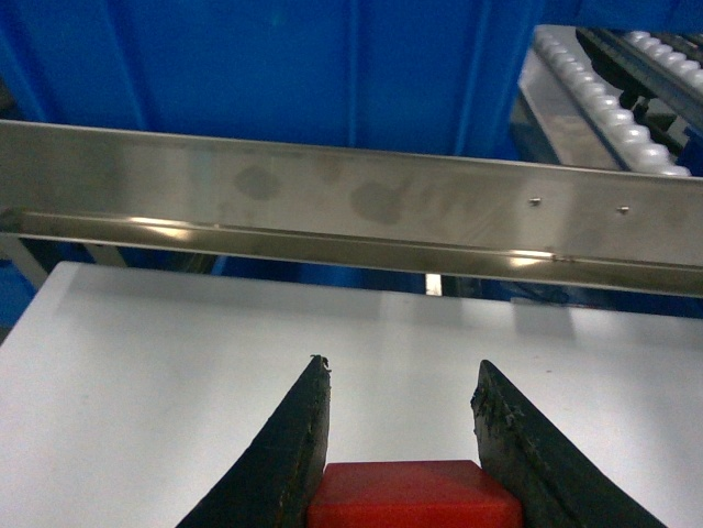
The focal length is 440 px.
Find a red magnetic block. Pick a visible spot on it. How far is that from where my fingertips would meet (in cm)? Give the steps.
Where the fingertips would meet: at (398, 373), depth ≈ 10.1 cm
Red magnetic block: at (412, 496), depth ≈ 7.2 cm
Forward = object depth - fingertip depth = 7.2 - 10.1 = -2.9 cm
Right of the fingertips ≈ 0.0 cm
Down from the fingertips ≈ 1.4 cm
Total distance = √(forward² + right² + down²) = √((-2.9)² + 0.0² + 1.4²) = 3.2 cm
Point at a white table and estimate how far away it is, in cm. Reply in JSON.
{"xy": [166, 375], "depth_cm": 37.3}
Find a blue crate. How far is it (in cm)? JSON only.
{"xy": [331, 66], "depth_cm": 25.6}
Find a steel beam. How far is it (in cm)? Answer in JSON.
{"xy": [352, 202], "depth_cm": 29.3}
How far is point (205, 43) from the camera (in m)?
0.254
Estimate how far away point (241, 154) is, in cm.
27.4
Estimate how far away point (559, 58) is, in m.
0.580
